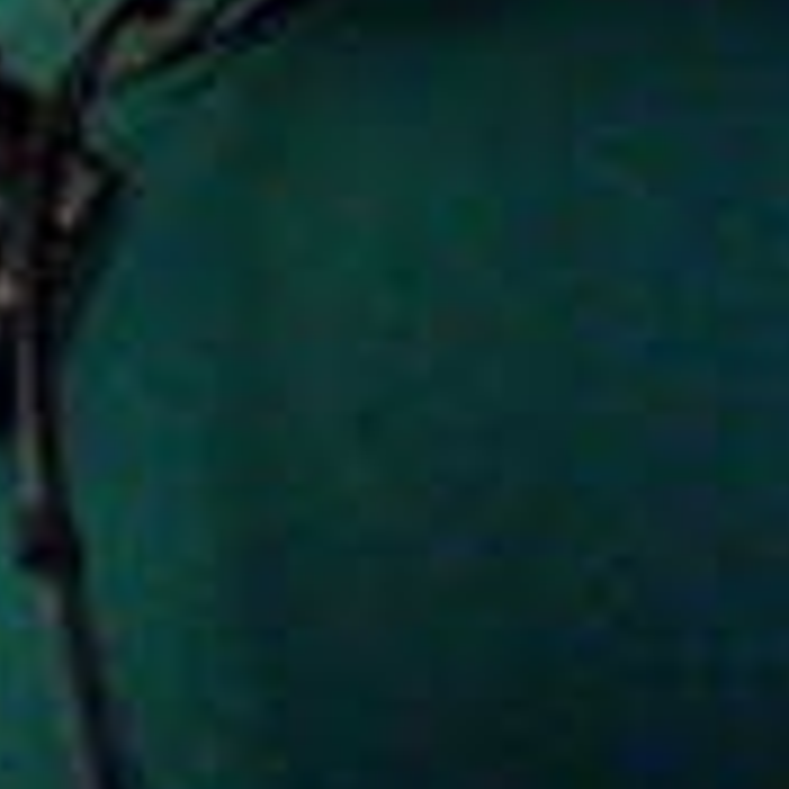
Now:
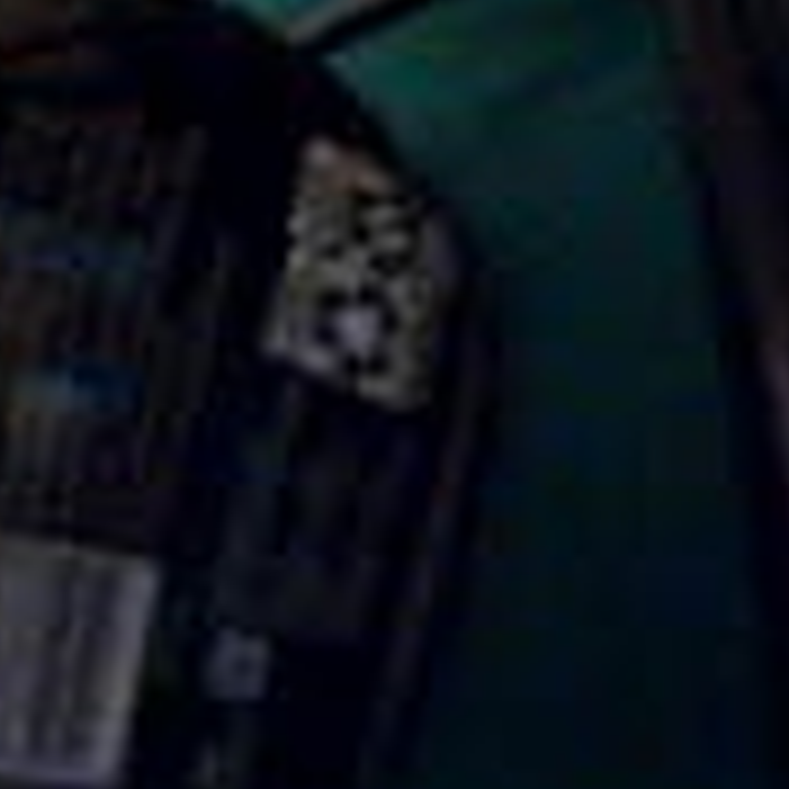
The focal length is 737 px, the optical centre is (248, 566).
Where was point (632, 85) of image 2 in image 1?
[190, 110]
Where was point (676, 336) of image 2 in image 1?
[169, 194]
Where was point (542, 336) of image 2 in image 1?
[134, 201]
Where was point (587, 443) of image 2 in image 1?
[137, 232]
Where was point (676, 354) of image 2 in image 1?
[167, 199]
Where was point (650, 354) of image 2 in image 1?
[160, 201]
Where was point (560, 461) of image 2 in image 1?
[128, 239]
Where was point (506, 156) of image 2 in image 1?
[145, 139]
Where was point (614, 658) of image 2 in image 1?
[130, 292]
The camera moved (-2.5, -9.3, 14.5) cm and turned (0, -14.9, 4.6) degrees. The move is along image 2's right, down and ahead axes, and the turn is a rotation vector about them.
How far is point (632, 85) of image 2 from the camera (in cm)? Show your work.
Match in image 1: (190, 110)
Lens distortion: too large to triangulate
Depth by eye ≈ 7.4 cm
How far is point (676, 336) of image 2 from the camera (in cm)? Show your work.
Match in image 1: (169, 194)
Lens distortion: too large to triangulate
Depth by eye ≈ 6.8 cm
